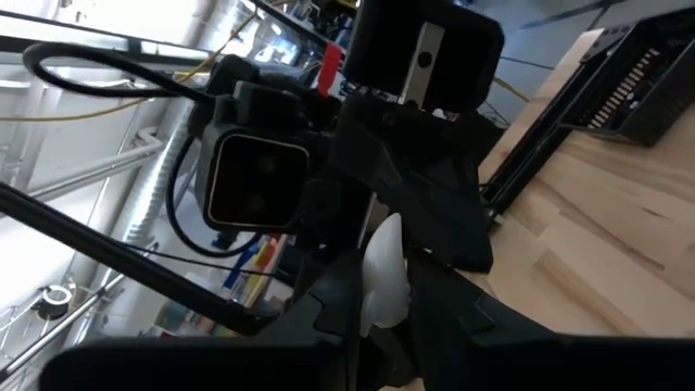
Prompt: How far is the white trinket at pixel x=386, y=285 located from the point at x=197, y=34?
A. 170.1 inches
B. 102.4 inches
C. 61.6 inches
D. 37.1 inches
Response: A.

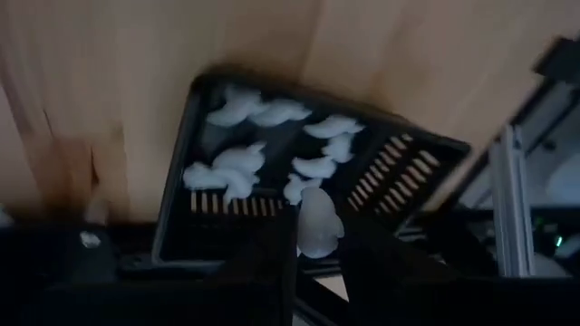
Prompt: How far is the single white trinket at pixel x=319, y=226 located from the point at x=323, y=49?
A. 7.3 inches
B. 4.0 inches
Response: B.

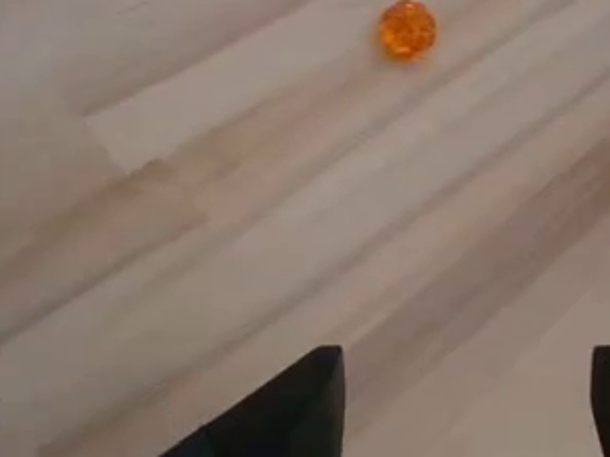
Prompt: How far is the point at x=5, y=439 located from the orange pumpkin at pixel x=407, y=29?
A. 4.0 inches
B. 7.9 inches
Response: B.

